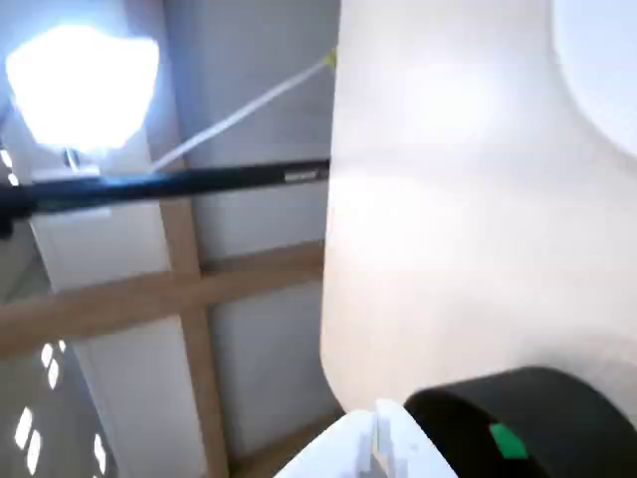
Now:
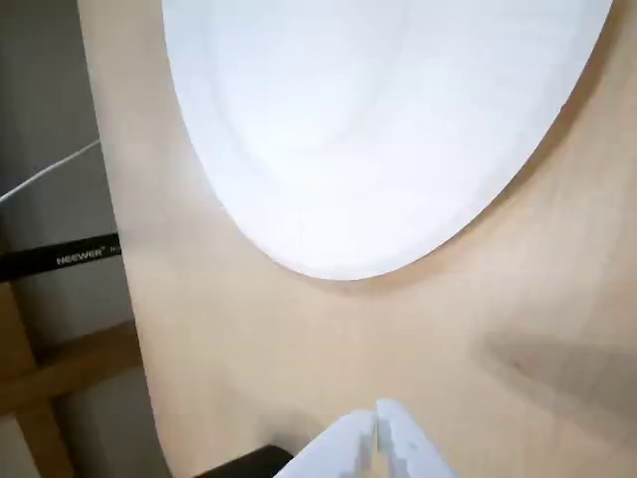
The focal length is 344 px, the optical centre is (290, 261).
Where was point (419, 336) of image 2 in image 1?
out of view
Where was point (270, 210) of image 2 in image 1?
out of view
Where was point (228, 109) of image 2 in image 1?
out of view
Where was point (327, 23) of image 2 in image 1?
out of view
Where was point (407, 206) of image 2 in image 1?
out of view
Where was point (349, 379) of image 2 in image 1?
out of view
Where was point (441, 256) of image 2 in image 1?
out of view
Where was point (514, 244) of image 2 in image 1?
out of view
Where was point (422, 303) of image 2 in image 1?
out of view
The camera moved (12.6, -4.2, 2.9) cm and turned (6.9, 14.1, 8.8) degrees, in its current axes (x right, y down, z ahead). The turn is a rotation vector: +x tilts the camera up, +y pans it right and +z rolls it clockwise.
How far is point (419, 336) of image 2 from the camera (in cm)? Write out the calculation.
In image 1: out of view, so can't triangulate
Estimated depth ~ 12.6 cm
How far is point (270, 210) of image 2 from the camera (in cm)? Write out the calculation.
In image 1: out of view, so can't triangulate
Estimated depth ~ 16.0 cm
